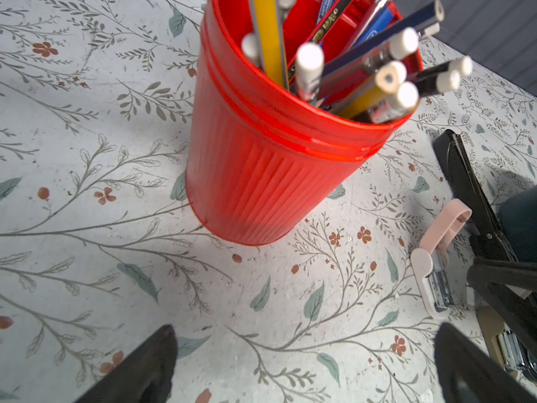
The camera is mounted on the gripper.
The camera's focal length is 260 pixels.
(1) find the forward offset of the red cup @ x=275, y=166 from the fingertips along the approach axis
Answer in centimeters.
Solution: 4.4
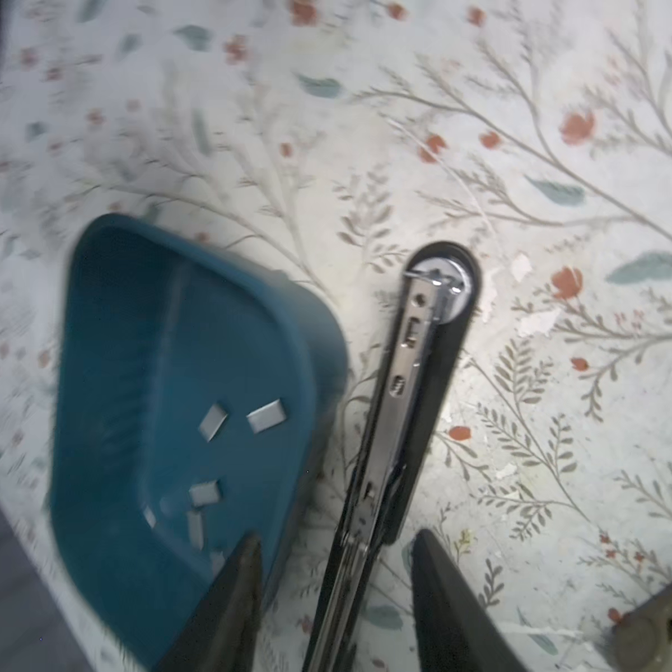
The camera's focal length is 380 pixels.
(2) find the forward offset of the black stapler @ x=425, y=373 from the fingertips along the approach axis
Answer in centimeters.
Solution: 8.6
